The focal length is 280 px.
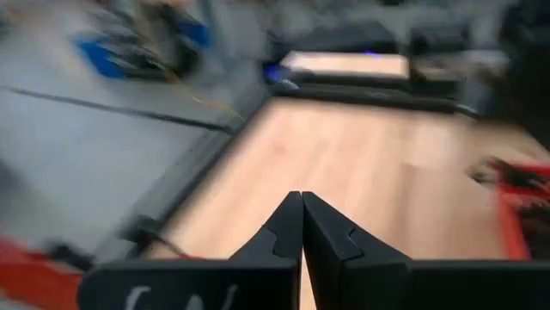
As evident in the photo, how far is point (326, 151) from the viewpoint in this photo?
42.3 cm

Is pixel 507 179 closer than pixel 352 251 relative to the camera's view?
No

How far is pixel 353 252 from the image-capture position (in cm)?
6.1

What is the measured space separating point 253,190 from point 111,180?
1865mm

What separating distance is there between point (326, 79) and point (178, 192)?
1.167 feet

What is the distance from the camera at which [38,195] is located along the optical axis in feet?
6.318

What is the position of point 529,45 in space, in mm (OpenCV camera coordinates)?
(131, -59, 144)

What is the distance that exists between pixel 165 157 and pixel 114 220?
54.6cm

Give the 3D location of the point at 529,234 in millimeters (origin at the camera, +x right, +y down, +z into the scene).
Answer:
(217, 66, 237)

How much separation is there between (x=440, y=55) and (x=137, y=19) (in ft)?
9.502

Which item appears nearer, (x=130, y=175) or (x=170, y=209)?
(x=170, y=209)

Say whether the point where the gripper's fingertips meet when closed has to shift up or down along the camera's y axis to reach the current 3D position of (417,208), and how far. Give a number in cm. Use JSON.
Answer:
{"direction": "down", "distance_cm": 3.9}

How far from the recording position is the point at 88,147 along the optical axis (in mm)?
2279

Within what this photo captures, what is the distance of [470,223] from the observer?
0.948 ft

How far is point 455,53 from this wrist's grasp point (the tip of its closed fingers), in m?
0.144

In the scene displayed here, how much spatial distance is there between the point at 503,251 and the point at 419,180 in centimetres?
11.0

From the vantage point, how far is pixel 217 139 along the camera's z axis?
20.09 inches

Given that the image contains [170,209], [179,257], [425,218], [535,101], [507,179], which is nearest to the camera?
[535,101]

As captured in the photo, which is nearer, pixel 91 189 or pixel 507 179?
pixel 507 179

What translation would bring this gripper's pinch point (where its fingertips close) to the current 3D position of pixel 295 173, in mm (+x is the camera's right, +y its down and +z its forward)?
(16, 3, 293)

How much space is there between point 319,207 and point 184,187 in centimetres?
35.8

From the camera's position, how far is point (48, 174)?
6.895 ft

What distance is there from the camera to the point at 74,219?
5.519 ft

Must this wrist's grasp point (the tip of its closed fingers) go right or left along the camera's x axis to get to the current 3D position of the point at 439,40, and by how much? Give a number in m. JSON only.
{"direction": "right", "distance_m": 0.089}

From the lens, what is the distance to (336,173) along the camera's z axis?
0.385 m

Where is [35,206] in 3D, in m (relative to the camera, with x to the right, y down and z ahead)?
(-1.623, 0.324, 1.849)

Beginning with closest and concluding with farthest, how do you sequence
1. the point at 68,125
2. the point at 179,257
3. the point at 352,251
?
the point at 352,251 < the point at 179,257 < the point at 68,125
